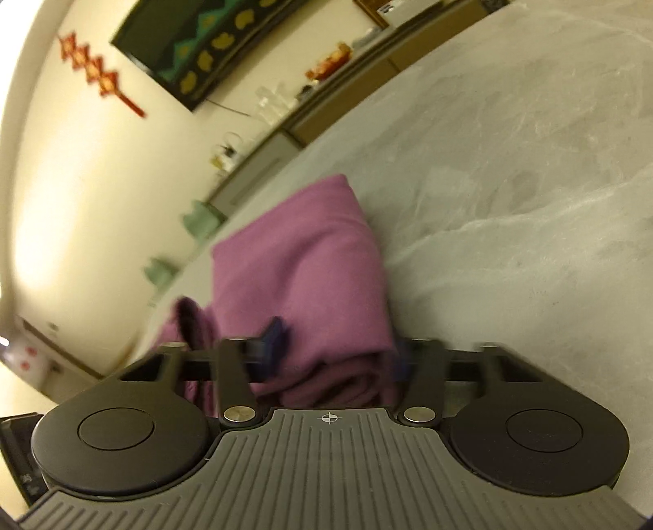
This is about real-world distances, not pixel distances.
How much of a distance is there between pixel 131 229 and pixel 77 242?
2.266 feet

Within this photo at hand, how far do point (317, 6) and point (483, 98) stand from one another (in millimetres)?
1439

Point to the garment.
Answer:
(310,253)

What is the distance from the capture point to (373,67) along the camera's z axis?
105.3 centimetres

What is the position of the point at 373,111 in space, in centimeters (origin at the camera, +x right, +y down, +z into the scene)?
(6.5, -23.6, 42.9)

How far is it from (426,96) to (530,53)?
15.6cm

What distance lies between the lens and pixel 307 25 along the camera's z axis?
1.19m

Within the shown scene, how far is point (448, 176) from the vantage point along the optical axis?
224 mm

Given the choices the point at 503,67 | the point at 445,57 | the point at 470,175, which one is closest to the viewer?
the point at 470,175

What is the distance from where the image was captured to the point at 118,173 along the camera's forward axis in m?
1.62

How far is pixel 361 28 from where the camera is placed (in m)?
1.21

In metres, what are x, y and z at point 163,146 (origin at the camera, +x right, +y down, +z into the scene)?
(-1.032, -0.711, 1.556)

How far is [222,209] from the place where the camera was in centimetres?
151.9

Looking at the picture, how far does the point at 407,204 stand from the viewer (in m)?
0.24

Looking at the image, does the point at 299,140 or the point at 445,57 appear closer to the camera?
the point at 445,57

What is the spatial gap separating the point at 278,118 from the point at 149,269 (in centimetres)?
159.5

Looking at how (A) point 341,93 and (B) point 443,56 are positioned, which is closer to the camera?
(B) point 443,56

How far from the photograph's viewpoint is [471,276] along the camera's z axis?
0.16 metres
